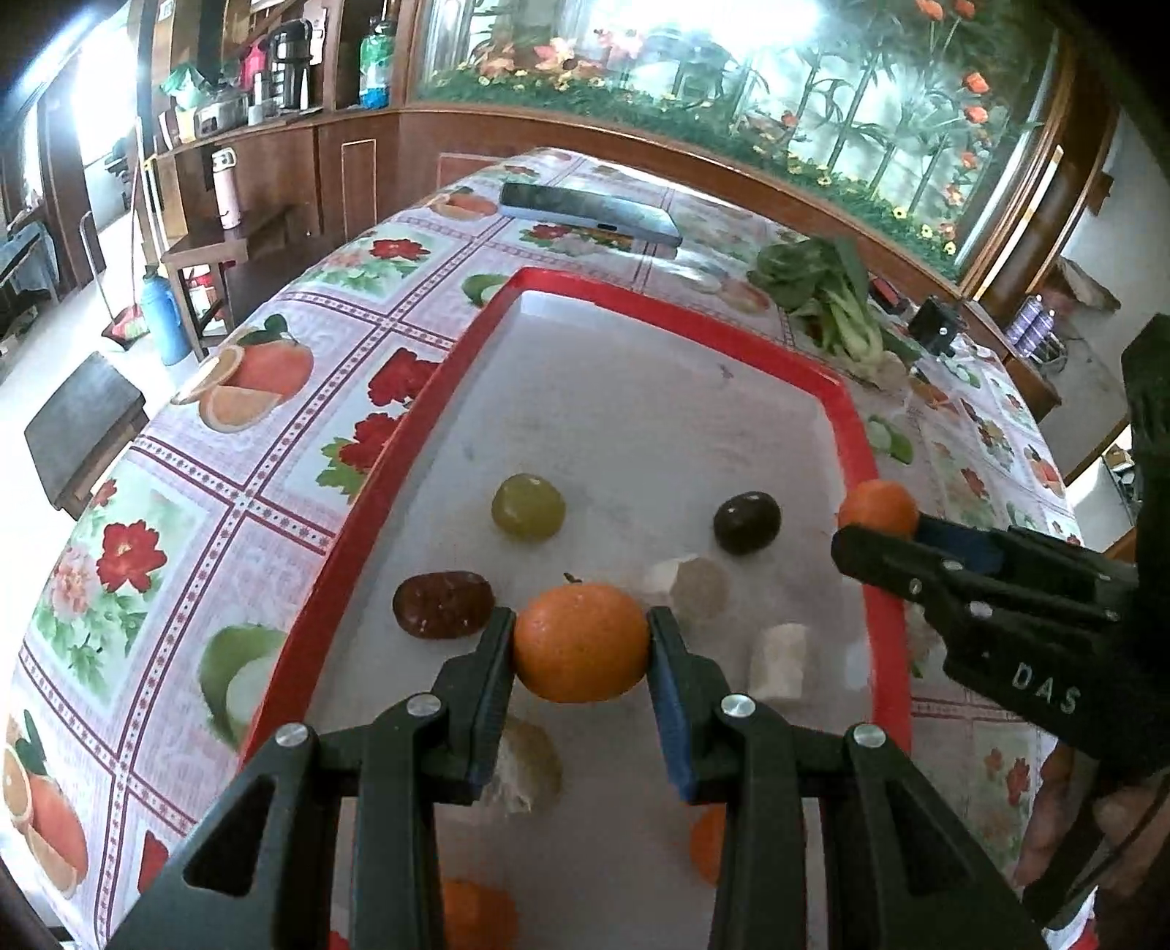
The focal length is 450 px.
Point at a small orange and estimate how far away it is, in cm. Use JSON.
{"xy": [583, 638], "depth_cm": 9.8}
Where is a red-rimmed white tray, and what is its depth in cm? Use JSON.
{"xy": [651, 410], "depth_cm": 21.3}
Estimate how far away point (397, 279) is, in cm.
23.2
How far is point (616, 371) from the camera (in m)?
0.22
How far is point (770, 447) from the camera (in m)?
0.22
